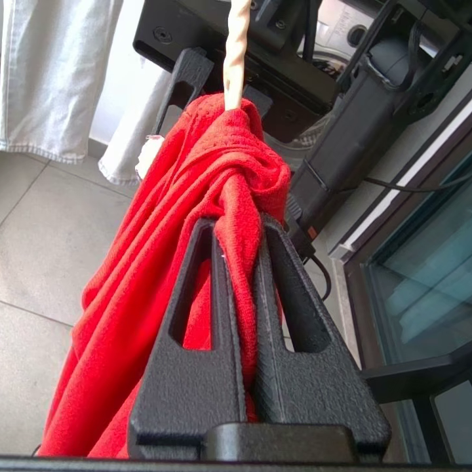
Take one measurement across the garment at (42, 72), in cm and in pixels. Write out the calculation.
True span ~ 19.5 cm
Opposite edges: (1, 66), (104, 83)
Span in the image = sqrt((104 - 1)**2 + (83 - 66)**2) = 104 px
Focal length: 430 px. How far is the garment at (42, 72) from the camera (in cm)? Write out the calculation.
Distance = focal length * true span / span in the image = 430 * 19.5 / 104 = 80.6 cm
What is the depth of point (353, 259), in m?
1.713
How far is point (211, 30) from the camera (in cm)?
21.3
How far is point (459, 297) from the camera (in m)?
1.432
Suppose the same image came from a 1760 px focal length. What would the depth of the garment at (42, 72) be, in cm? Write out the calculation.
Distance = focal length * true span / span in the image = 1760 * 19.5 / 104 = 330.0 cm
